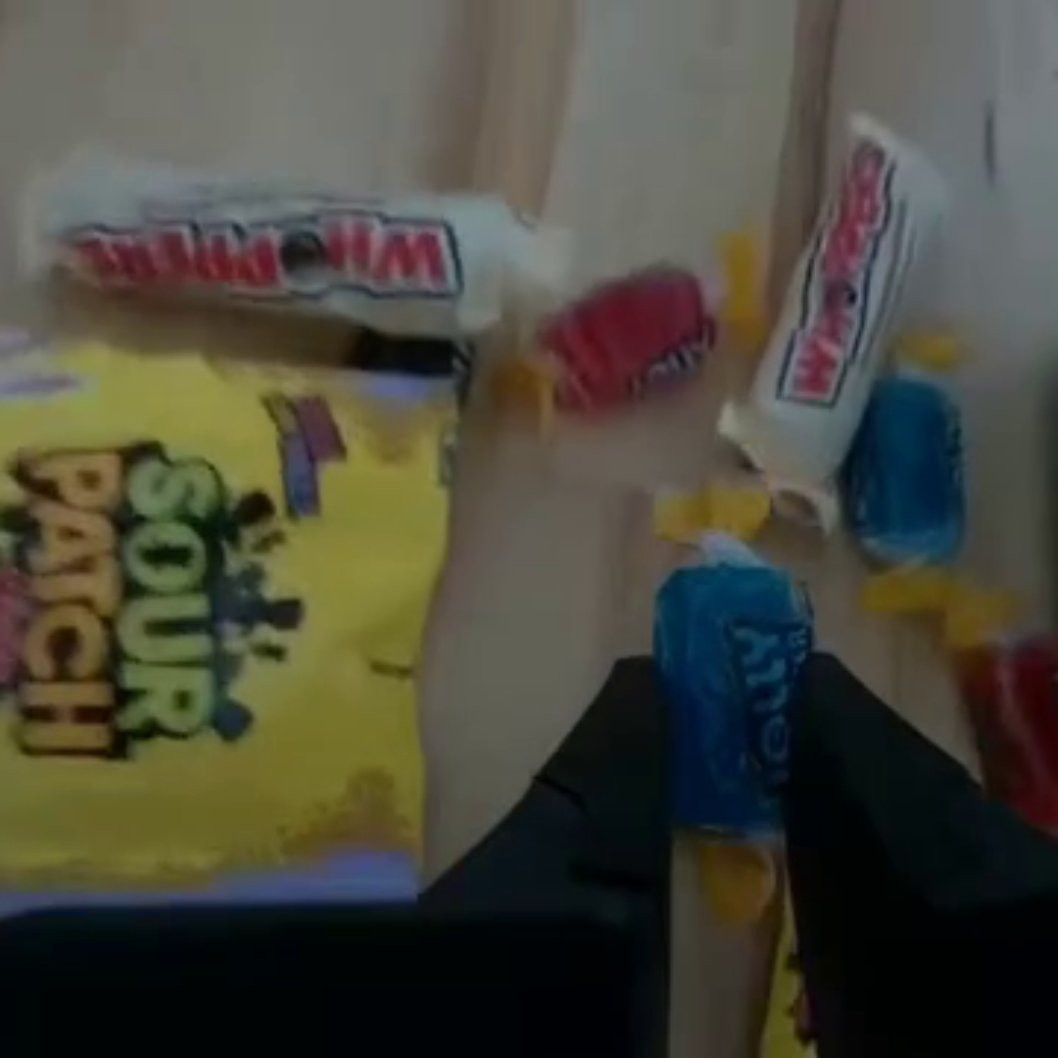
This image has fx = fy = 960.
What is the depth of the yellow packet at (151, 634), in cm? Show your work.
Actual size: about 6.6 cm
Endpoints: (149, 880), (155, 357)
Size in the image = sqrt((155 - 149)^2 + (880 - 357)^2) = 523 px
Depth = focal length * actual size / size in the image = 960 * 6.6 / 523 = 12.1 cm
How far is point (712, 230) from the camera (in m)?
0.176
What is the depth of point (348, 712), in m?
0.122
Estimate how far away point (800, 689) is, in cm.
9.5
